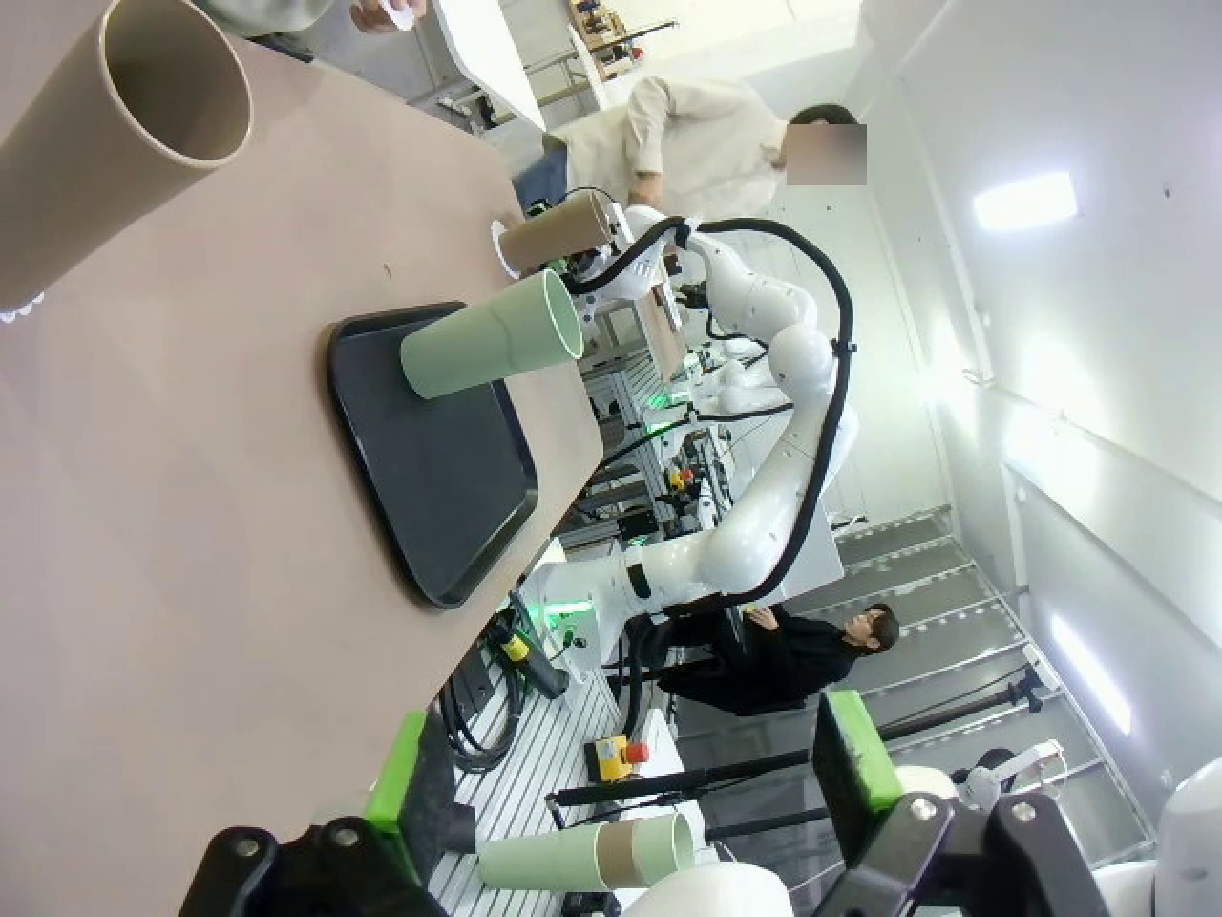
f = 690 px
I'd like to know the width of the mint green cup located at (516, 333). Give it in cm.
Around 6.9 centimeters, I'd say.
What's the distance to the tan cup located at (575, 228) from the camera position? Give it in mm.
I'd say 968 millimeters.
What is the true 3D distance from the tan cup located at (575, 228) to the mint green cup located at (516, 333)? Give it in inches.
17.6 inches
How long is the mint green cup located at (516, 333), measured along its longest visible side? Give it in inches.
Roughly 6.8 inches.
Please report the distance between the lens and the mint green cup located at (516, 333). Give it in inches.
It's roughly 23.1 inches from the lens.
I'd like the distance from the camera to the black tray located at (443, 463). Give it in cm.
It's 65.8 centimeters away.
